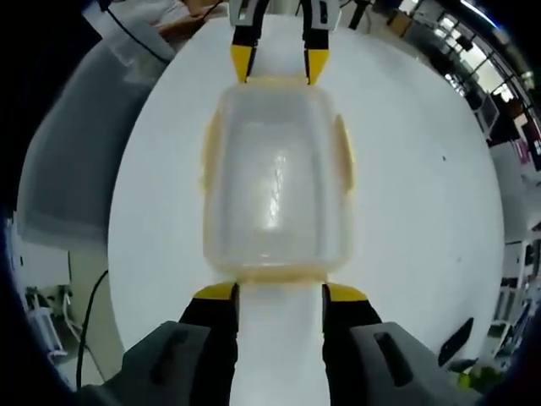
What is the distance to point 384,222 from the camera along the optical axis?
0.199 m

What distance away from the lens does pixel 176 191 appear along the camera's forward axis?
0.614 feet

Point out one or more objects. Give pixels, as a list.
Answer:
- end latch (275, 276)

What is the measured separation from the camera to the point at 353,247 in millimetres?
190

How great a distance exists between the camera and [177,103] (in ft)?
0.697

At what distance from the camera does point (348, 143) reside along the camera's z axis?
8.44 inches

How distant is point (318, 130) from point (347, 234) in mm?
130

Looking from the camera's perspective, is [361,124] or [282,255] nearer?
[282,255]

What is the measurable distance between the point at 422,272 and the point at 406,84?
42.0 cm

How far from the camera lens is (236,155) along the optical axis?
0.192m

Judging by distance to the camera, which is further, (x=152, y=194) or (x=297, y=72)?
(x=297, y=72)

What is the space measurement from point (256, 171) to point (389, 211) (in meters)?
0.175

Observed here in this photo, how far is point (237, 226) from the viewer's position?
0.584 feet

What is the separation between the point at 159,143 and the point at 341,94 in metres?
0.284

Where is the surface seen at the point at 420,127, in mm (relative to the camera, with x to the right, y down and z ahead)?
(282, -155, 246)

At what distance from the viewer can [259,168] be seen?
190 millimetres

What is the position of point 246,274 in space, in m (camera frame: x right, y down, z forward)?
(-0.033, 0.072, 0.176)

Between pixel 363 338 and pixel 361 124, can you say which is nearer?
pixel 363 338
